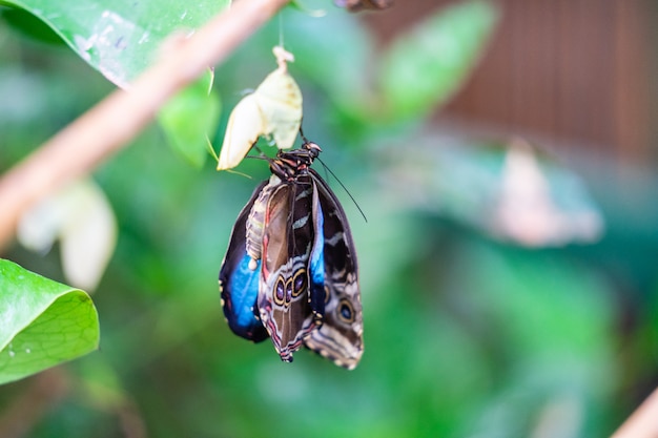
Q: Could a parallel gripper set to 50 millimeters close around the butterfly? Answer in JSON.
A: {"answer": true}
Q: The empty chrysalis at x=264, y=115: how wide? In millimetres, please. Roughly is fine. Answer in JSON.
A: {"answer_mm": 16}
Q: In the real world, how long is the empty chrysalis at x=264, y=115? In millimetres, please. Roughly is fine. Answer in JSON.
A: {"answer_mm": 32}
